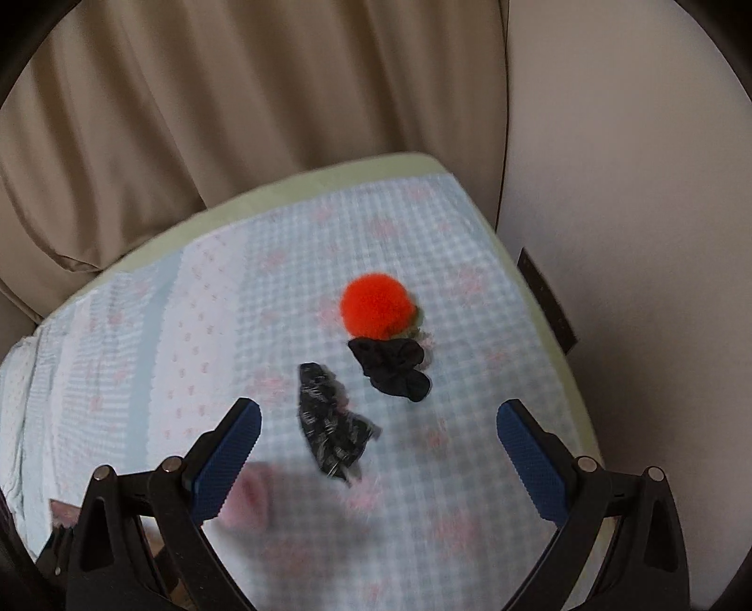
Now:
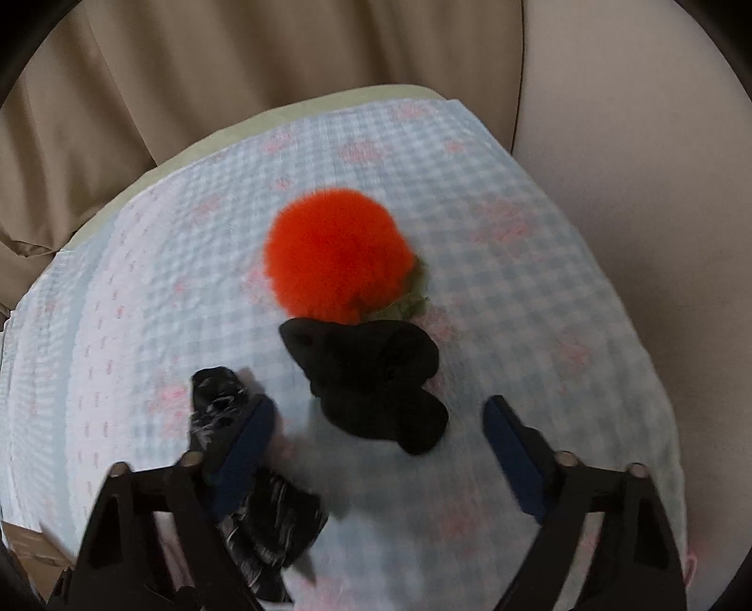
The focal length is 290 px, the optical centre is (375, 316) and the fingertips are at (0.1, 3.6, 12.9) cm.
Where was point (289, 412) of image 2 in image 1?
[350, 386]
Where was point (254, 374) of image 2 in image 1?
[329, 368]
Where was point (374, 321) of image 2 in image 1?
[395, 338]
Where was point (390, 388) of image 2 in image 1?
[402, 368]
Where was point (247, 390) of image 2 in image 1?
[328, 375]
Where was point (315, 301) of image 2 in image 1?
[368, 330]
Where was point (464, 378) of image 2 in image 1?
[438, 366]
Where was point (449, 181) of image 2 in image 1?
[439, 254]
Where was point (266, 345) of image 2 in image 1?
[335, 352]
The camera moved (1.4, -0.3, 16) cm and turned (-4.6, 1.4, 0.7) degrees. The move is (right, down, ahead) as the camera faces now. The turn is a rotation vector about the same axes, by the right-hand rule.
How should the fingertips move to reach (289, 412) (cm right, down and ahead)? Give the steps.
Same point in image 1: (350, 386)
Lens distortion: too large to triangulate
Estimated depth: about 14.9 cm
Right of the camera: about -4.7 cm
Down from the camera: about 5.3 cm
Offset = (right, down, depth) - fingertips = (-4.7, 5.3, 14.9) - (0.1, 3.6, 12.9) = (-4.8, 1.7, 2.0) cm
Between the fingers? no
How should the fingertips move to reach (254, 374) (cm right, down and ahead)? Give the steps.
Same point in image 1: (329, 368)
Lens distortion: too large to triangulate
Estimated depth: about 16.3 cm
Right of the camera: about -7.3 cm
Down from the camera: about 3.5 cm
Offset = (right, down, depth) - fingertips = (-7.3, 3.5, 16.3) - (0.1, 3.6, 12.9) = (-7.4, -0.1, 3.4) cm
Between the fingers? no
